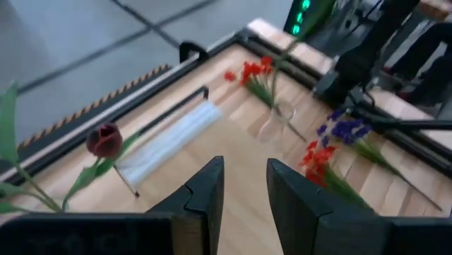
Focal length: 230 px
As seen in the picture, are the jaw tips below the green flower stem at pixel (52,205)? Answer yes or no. No.
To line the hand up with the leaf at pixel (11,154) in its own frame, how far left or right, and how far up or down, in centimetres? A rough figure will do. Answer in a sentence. To line the gripper up with the leaf at pixel (11,154) in its own frame, it should move 26 centimetres left and 6 centimetres down.
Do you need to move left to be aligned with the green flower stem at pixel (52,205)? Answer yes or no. yes
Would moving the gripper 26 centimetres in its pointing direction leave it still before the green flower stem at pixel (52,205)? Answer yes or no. no
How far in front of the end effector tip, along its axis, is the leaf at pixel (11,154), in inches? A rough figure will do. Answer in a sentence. In the gripper's forward direction, the gap from the tips to the leaf at pixel (11,154) measures 5 inches.
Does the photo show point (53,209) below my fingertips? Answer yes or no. Yes.
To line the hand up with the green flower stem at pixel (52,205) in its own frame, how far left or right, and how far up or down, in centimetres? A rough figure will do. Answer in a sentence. To center the green flower stem at pixel (52,205) on the tool axis, the gripper moves 25 centimetres left and 15 centimetres down.
